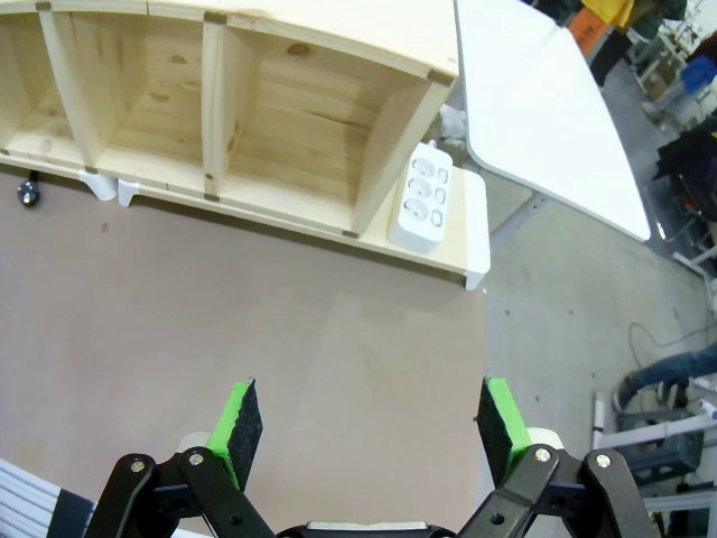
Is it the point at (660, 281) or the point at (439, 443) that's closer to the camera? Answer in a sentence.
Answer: Weighing the point at (660, 281) against the point at (439, 443) for camera distance, the nearer is the point at (439, 443).
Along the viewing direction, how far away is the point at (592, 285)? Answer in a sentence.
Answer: The photo places the point at (592, 285) at a depth of 205.5 centimeters.
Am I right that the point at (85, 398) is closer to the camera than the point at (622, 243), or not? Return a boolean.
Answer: true
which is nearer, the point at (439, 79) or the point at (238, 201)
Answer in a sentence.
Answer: Of the point at (439, 79) and the point at (238, 201), the lower depth value goes to the point at (439, 79).
